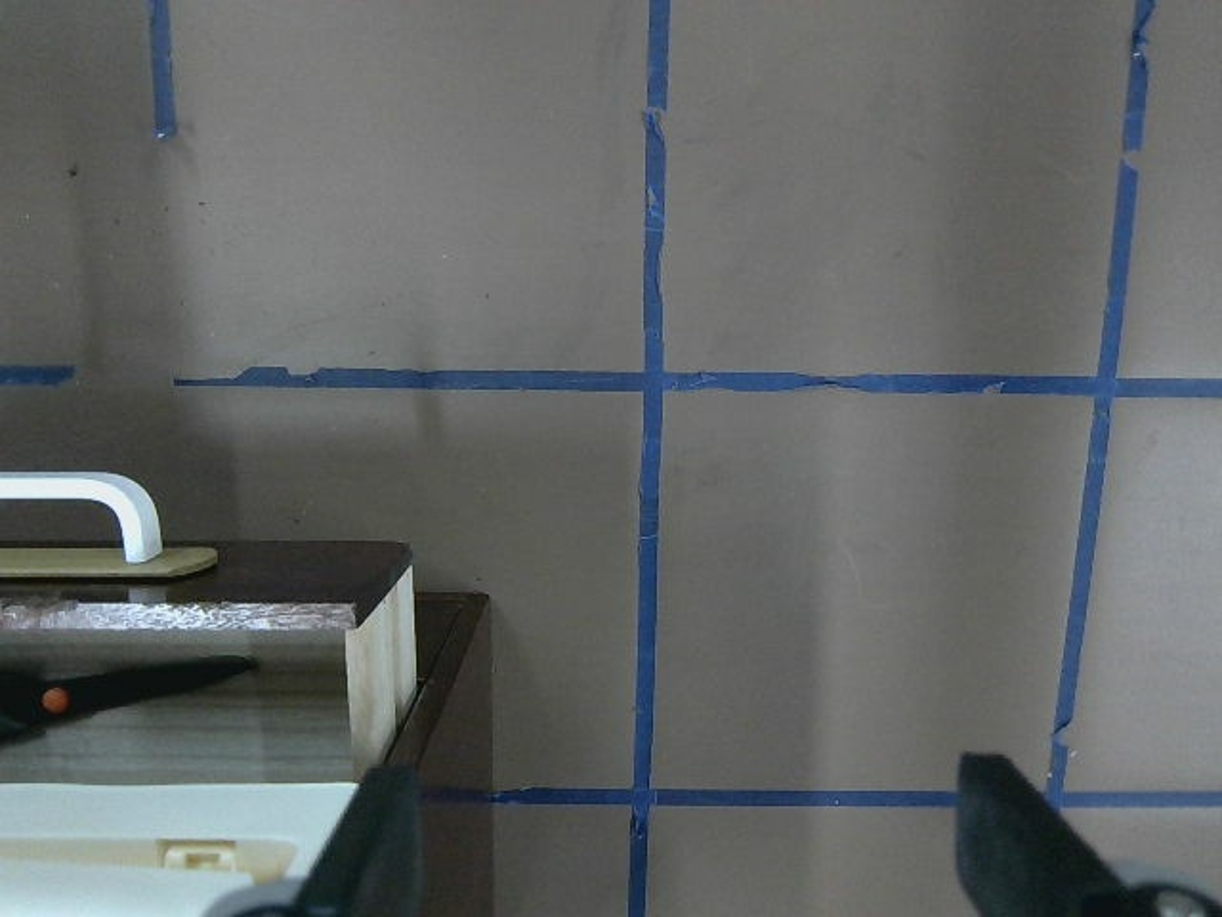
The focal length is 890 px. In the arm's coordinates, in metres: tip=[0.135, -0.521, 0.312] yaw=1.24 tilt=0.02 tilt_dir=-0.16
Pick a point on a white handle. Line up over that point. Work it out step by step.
White handle: pixel (128, 501)
Spot straight below the gripper: (636, 490)
Offset right in the picture ≈ -0.205 m
Offset up in the picture ≈ 0.021 m
Picture right, in the arm's axes = (cos(yaw), sin(yaw)) = (cos(1.24), sin(1.24)) = (0.325, 0.946)
Picture up, in the arm's axes = (-sin(yaw), cos(yaw)) = (-0.946, 0.325)
Move = offset right · picture right + offset up · picture up = -0.205 · (0.325, 0.946) + 0.021 · (-0.946, 0.325) = (-0.086, -0.187) m
Goal = tip + move = (0.135, -0.521) + (-0.086, -0.187) = (0.049, -0.708) m
Distance to move = √((-0.086)² + (-0.187)²) = 0.206 m
Lined up already (within 0.02 m)? 0.206 ≥ 0.02, so no
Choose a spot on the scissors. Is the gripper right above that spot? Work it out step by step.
Scissors: pixel (31, 702)
Spot straight below the gripper: (636, 490)
Offset right in the picture ≈ -0.250 m
Offset up in the picture ≈ -0.060 m
Picture right, in the arm's axes = (cos(yaw), sin(yaw)) = (cos(1.24), sin(1.24)) = (0.325, 0.946)
Picture up, in the arm's axes = (-sin(yaw), cos(yaw)) = (-0.946, 0.325)
Move = offset right · picture right + offset up · picture up = -0.250 · (0.325, 0.946) + (-0.060) · (-0.946, 0.325) = (-0.024, -0.256) m
Goal = tip + move = (0.135, -0.521) + (-0.024, -0.256) = (0.111, -0.777) m
Distance to move = √((-0.024)² + (-0.256)²) = 0.257 m
Lined up (within 0.02 m)? 0.257 ≥ 0.02, so no
